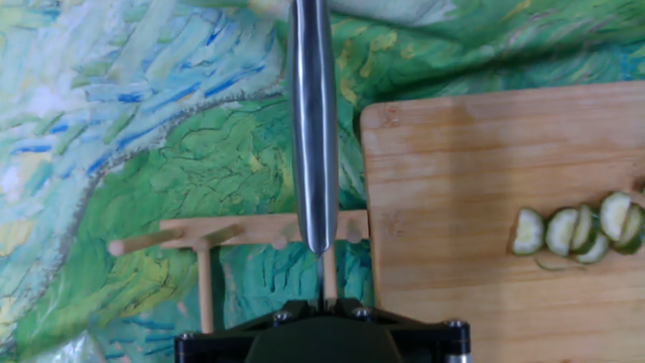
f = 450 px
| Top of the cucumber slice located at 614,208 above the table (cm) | 2.7 |
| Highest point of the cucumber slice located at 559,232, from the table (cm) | 2.2 |
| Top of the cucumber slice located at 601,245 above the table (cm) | 2.5 |
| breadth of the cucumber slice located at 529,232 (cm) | 1.9 |
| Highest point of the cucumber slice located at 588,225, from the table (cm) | 2.7 |
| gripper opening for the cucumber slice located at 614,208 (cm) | 1.8 |
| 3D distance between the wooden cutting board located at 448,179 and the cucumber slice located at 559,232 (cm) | 8.6 |
